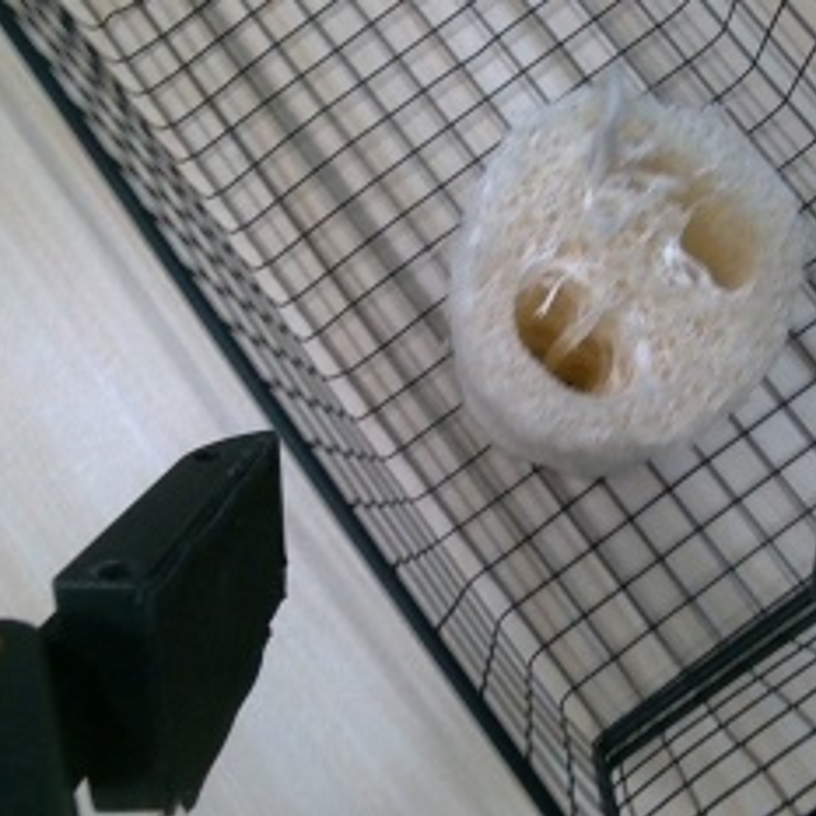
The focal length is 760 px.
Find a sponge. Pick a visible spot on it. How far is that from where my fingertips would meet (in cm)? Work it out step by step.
Where the fingertips would meet: pixel (535, 464), depth ≈ 11.2 cm
Sponge: pixel (628, 267), depth ≈ 12.9 cm
Ahead = object depth - fingertip depth = 12.9 - 11.2 = 1.7 cm
Right of the fingertips ≈ 1.7 cm
Down from the fingertips ≈ -3.2 cm
Distance = sqrt(ahead^2 + right^2 + down^2) = sqrt(1.7^2 + 1.7^2 + (-3.2)^2) = 4.0 cm
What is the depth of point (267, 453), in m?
0.094
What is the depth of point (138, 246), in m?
0.221
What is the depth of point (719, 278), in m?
0.133
